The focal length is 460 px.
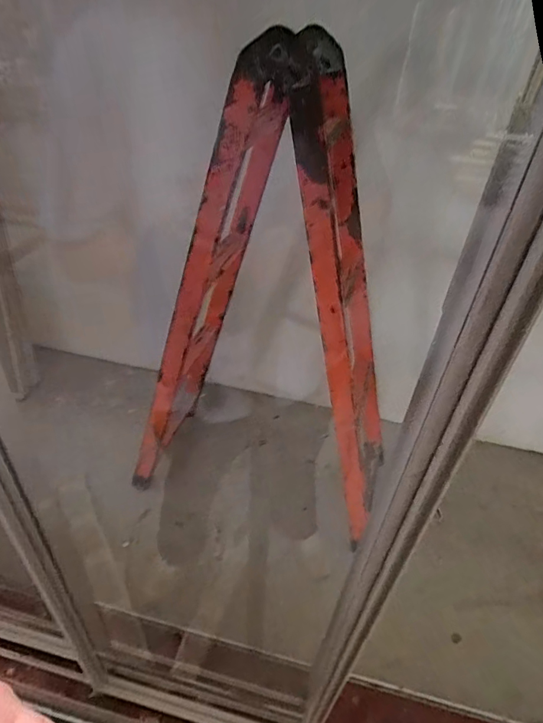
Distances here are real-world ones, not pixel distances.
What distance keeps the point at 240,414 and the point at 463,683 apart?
48.54 inches

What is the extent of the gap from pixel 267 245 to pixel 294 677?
1.276 metres

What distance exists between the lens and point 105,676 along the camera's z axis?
1.084 m

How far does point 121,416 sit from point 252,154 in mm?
1220

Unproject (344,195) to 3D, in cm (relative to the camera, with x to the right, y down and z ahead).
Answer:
(19.3, -44.0, 121.2)

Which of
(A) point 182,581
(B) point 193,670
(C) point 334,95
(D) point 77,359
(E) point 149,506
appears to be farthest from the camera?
(D) point 77,359

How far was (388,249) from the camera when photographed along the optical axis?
1777 millimetres

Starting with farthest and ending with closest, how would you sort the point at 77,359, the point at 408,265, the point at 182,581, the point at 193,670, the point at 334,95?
the point at 77,359 > the point at 408,265 > the point at 182,581 > the point at 193,670 > the point at 334,95

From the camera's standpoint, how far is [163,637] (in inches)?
47.62

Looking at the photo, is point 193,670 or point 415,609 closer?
point 193,670

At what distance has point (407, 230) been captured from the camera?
5.665 feet

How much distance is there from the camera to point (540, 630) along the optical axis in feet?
4.447

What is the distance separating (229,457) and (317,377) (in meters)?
0.588

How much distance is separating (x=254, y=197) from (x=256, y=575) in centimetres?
110.8

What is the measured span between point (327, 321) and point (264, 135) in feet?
1.511

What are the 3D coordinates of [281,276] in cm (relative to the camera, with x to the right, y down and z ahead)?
(3.8, -32.9, 176.5)

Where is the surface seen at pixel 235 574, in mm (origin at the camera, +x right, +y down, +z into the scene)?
(-110, 646, 1386)

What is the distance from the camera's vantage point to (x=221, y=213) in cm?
96.0

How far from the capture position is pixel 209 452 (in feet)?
6.100

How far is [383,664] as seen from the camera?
1302 millimetres

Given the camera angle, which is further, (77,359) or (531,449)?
(77,359)

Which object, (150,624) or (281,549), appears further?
(281,549)

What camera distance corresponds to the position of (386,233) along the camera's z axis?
1744 mm
